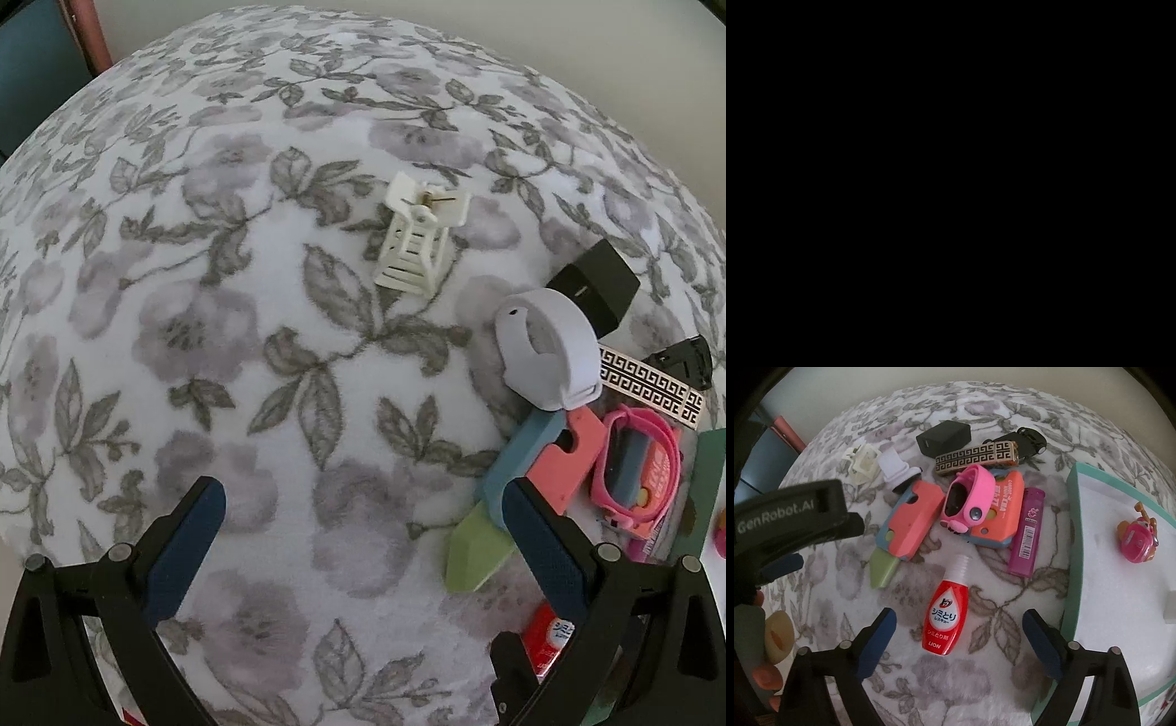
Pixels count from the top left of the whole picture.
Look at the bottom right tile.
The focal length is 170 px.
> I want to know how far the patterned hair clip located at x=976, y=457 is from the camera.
12.4 cm
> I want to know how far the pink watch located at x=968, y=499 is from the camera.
9.7 cm
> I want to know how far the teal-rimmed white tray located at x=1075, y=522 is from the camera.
10.8 cm
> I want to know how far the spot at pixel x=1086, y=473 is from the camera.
11.3 cm
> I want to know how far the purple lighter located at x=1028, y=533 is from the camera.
12.1 cm
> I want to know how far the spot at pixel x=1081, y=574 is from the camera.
8.7 cm
